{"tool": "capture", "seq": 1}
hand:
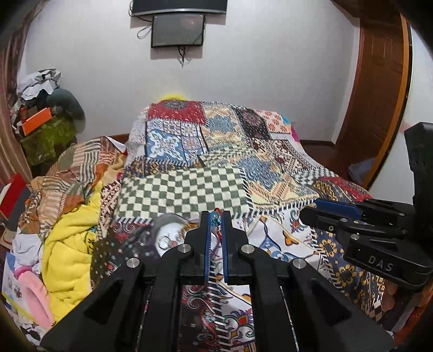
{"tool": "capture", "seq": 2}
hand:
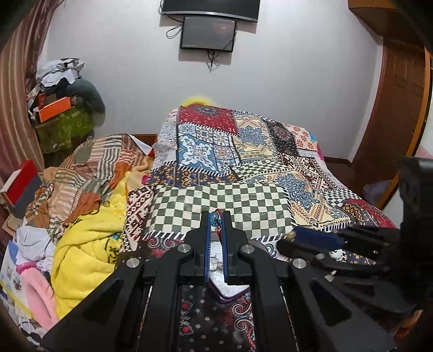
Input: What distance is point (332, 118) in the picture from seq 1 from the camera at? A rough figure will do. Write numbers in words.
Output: one hundred seventy-three centimetres
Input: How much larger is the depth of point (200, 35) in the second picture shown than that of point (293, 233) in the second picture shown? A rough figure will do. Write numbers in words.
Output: seventy-three centimetres
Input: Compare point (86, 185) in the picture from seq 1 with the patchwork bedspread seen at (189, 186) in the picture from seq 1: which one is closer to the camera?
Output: the patchwork bedspread seen at (189, 186) in the picture from seq 1
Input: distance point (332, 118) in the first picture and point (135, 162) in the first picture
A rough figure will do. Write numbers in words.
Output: two hundred twenty-nine centimetres
